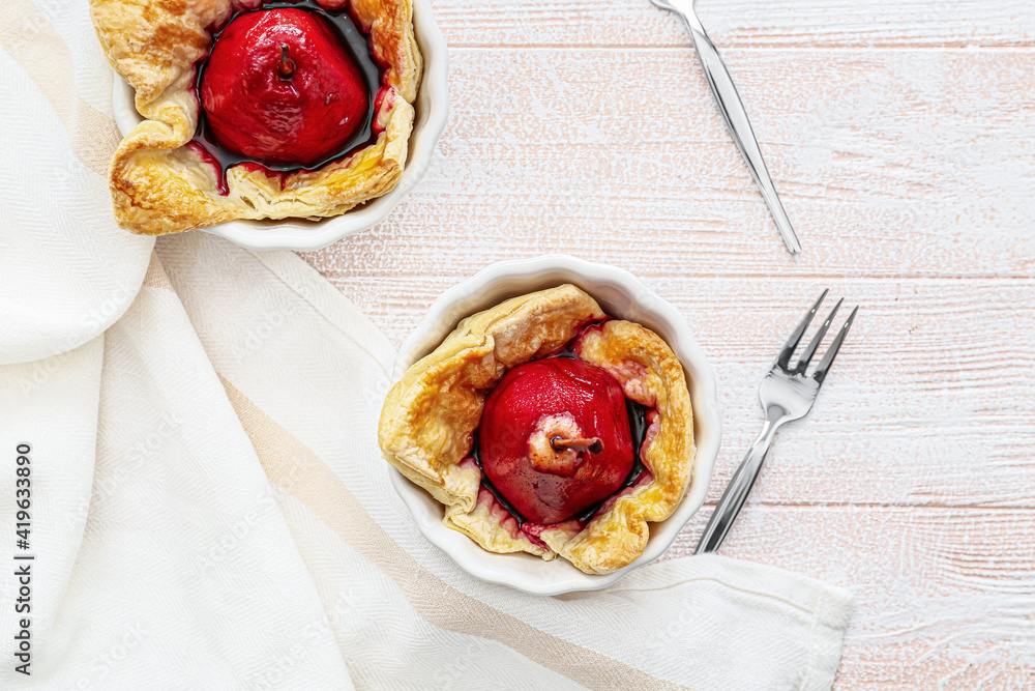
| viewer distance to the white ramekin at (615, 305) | 40 cm. |
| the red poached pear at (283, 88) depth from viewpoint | 40 cm. |
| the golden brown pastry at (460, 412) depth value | 39 cm. |
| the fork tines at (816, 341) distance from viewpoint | 45 cm. |
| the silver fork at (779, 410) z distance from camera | 45 cm. |
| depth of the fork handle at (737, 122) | 45 cm. |
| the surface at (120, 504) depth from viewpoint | 46 cm. |
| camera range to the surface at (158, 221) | 40 cm. |
